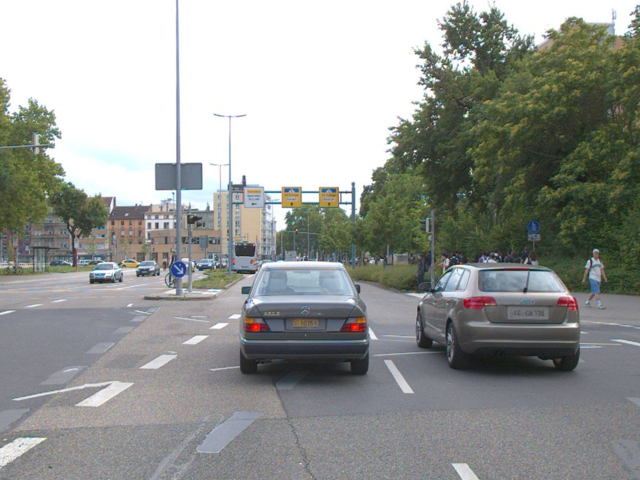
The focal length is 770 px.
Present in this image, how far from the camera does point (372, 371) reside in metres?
9.91

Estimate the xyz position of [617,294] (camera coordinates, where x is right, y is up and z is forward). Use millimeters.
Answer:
(11029, -1942, 29267)

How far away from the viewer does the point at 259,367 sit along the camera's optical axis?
417 inches

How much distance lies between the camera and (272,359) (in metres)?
8.88

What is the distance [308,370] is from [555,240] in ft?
94.8

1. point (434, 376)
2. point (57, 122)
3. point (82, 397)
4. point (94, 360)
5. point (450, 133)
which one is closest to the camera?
point (82, 397)

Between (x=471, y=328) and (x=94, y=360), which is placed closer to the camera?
(x=471, y=328)

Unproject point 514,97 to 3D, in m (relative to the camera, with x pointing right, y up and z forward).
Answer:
(9.11, 6.41, 36.91)

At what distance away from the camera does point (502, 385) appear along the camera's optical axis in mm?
9409

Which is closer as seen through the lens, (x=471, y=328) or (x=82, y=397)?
(x=82, y=397)

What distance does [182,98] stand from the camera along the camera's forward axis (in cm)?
2843

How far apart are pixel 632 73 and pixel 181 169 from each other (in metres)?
19.6

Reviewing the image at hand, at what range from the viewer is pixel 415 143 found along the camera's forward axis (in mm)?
54215

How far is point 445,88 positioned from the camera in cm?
5312

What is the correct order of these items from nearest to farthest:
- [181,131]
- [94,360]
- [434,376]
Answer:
[434,376] → [94,360] → [181,131]

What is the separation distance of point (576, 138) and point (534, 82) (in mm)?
5230

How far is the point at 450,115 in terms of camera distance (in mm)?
54649

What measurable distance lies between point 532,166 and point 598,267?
31.0ft

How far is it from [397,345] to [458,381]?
12.6 ft

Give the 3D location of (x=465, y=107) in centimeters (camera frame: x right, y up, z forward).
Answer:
(1020, 887, 5497)

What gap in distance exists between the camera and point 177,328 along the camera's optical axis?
15.9 m

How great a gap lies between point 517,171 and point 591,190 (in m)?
5.39

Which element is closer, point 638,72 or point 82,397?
point 82,397
